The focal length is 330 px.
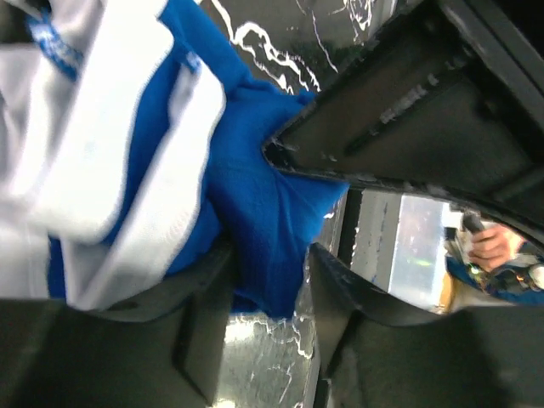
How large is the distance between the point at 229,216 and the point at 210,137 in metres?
0.03

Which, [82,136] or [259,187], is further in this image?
[259,187]

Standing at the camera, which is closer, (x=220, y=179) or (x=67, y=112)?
(x=67, y=112)

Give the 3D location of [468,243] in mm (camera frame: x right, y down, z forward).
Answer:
(439, 82, 739)

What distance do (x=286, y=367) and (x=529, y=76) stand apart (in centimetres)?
19.5

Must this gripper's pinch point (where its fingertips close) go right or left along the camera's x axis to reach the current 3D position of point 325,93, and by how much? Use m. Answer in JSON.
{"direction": "right", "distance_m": 0.020}

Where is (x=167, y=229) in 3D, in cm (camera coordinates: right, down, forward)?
(-3.1, 0.7, 9.8)

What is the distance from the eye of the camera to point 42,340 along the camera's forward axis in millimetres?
32

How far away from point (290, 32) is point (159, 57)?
0.13 meters

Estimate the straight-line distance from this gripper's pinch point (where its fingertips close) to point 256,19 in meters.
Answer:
0.11

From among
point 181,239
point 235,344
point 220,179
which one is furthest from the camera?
point 235,344

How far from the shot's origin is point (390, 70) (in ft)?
0.35

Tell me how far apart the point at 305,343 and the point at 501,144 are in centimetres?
18.0

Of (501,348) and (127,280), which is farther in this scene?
(127,280)

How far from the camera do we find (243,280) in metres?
0.14

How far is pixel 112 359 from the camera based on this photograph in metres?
0.05

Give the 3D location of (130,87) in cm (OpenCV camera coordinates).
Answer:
(-3.5, -2.9, 8.0)

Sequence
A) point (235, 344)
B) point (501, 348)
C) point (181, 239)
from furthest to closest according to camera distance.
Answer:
1. point (235, 344)
2. point (181, 239)
3. point (501, 348)

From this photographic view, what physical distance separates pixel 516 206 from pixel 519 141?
0.02 meters

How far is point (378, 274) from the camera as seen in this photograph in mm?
342

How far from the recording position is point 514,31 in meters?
0.08

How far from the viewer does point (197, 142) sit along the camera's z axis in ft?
0.32

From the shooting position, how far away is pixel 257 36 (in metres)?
0.16

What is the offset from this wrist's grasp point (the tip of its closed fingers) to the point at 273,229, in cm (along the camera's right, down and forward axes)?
(0.2, -1.1, -2.4)

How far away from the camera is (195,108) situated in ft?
0.31

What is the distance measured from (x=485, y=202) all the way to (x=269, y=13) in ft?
0.46

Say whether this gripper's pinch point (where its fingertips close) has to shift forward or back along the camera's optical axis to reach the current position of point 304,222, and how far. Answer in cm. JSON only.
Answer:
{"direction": "back", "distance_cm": 2.1}
